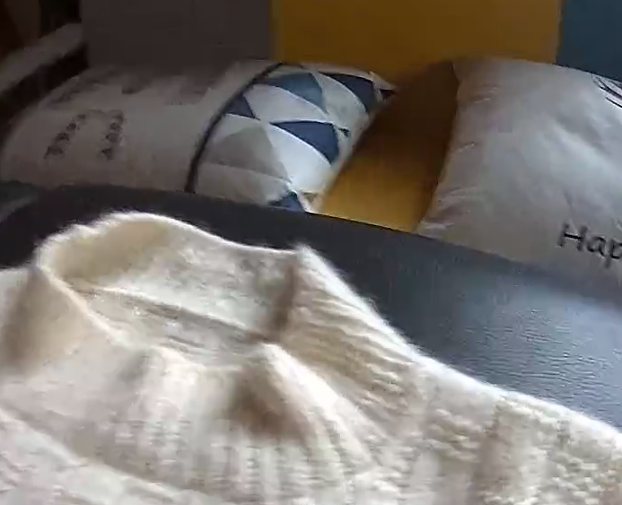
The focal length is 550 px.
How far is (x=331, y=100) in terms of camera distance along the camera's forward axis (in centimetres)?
65.0

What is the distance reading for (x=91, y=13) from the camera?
0.87 meters

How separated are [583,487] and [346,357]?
3.38 inches

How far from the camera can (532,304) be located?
223 mm

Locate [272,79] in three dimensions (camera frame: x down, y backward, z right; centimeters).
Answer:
(-21.3, -65.1, -4.4)

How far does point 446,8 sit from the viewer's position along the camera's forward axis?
660 millimetres

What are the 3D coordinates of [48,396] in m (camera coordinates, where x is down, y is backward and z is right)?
(0.049, -0.180, -0.096)

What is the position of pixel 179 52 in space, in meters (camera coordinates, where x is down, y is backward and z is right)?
(-0.334, -0.842, -0.203)

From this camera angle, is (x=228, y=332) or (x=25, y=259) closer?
(x=228, y=332)

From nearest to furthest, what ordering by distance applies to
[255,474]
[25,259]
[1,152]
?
[255,474] → [25,259] → [1,152]

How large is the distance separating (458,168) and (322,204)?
15.9 cm

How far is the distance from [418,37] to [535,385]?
0.61 m

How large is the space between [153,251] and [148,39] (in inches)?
29.20

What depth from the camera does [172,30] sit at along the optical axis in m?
0.83

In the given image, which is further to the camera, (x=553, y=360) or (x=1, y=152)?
(x=1, y=152)

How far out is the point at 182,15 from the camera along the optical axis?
81.1 centimetres

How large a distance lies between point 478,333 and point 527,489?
7.9 centimetres

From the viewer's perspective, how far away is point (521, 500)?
0.14m

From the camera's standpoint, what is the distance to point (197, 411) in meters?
0.17

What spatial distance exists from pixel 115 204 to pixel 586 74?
0.53 meters

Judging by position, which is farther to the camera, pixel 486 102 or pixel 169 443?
pixel 486 102

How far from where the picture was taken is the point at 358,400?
0.549 feet

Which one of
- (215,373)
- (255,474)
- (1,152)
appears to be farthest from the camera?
(1,152)
